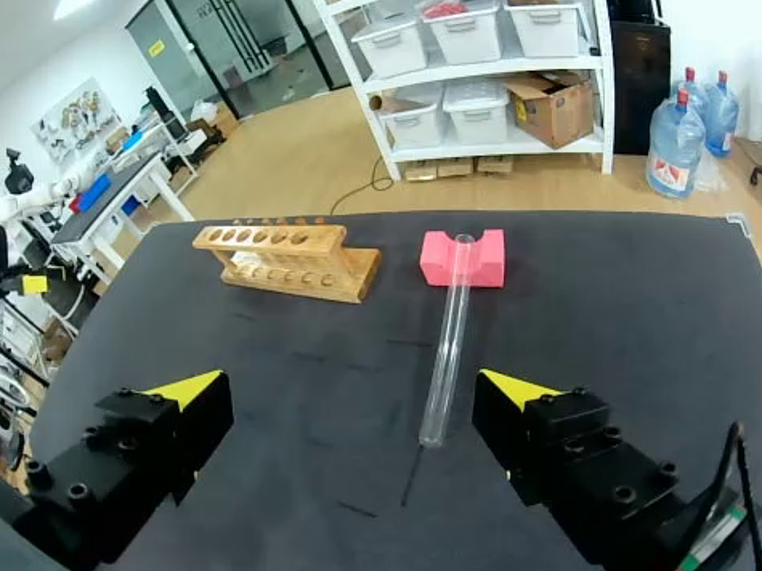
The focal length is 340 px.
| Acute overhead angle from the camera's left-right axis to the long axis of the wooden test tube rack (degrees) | 14 |
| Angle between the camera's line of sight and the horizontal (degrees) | 48 |
